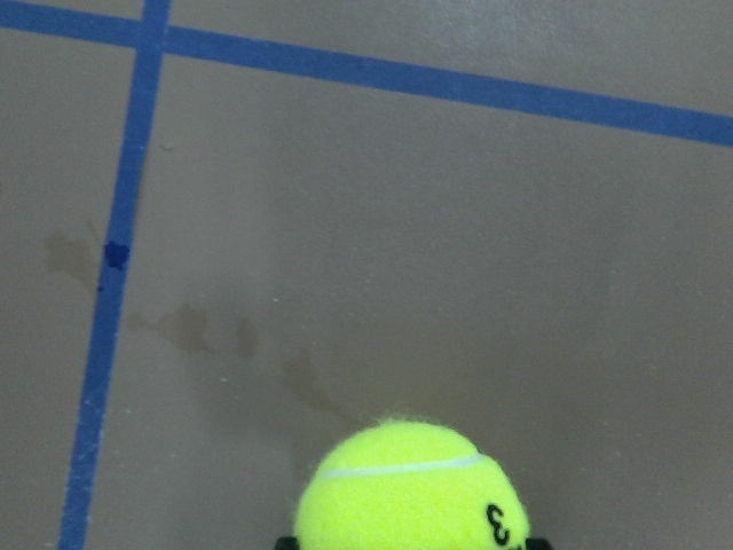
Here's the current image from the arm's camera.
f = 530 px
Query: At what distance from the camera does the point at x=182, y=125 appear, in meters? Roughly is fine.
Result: 0.19 m
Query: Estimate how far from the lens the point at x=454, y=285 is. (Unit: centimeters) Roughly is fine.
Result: 19 cm
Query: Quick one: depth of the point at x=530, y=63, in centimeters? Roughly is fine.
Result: 19 cm
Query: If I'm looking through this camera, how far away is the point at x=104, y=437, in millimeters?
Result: 195 mm
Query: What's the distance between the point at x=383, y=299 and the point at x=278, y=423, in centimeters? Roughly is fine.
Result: 6 cm
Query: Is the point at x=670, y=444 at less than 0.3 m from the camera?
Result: yes
